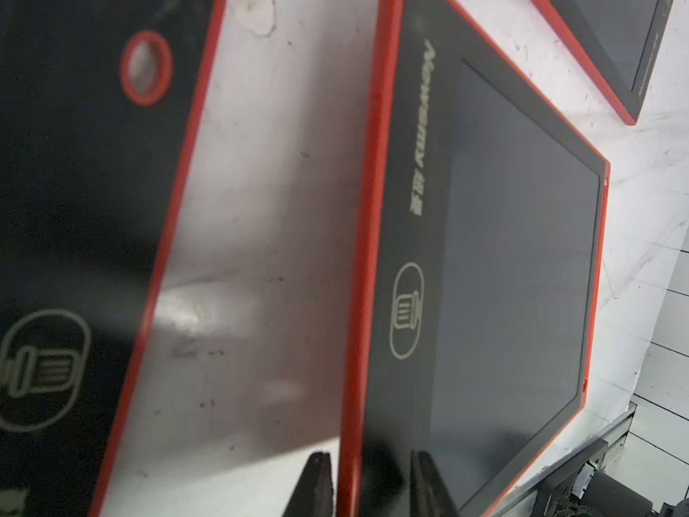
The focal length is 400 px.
1. Moving forward 6 inches along where it's aimed, does the hand stay short of the red tablet at (516, 255)? Return a boolean.
false
2. wrist camera: gripper needs up or down to point at the red tablet at (516, 255)?
up
3. Do we move right or left to line up with the red tablet at (516, 255)?
right
